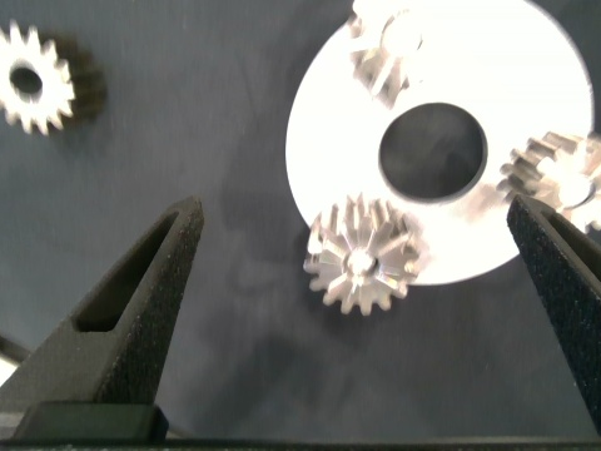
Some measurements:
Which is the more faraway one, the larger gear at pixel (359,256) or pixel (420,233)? Pixel (420,233) is more distant.
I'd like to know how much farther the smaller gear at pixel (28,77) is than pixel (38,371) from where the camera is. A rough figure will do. Close to 5 inches.
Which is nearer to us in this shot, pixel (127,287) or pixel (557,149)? Should be pixel (127,287).
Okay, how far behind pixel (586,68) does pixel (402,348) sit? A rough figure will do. 3 inches more distance.
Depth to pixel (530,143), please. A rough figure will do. That's 7 inches.
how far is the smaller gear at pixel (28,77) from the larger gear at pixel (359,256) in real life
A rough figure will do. Looks like 7 inches.
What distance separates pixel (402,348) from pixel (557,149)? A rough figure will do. The distance is about 5 inches.
